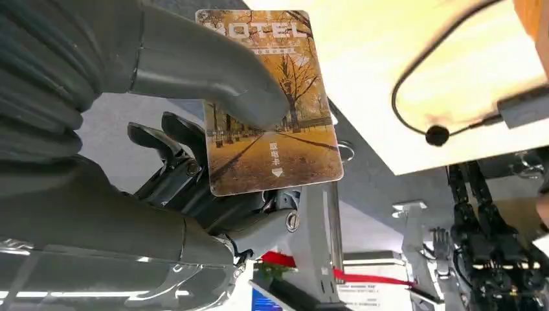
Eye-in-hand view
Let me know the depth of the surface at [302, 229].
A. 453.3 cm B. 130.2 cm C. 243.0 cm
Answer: B
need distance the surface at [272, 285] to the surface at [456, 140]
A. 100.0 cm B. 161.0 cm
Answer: A
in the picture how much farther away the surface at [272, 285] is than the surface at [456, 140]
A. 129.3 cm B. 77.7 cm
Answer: B
